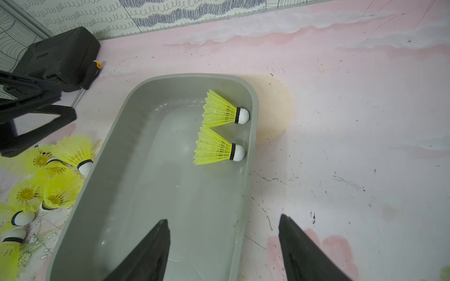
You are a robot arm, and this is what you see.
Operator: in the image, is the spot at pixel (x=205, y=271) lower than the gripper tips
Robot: Yes.
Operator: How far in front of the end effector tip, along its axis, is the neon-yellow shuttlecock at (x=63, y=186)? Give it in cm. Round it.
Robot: Roughly 18 centimetres ahead of the tips.
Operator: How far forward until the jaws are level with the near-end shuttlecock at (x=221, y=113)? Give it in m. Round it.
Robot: Approx. 0.19 metres.
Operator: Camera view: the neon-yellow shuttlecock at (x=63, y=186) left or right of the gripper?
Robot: Left for the neon-yellow shuttlecock at (x=63, y=186).
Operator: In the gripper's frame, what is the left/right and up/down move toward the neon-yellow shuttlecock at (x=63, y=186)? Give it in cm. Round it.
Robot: It's 33 centimetres left and 14 centimetres down in the gripper's frame.
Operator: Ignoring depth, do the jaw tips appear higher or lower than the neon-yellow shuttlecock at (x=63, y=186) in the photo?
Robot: The jaw tips are lower in the photo.
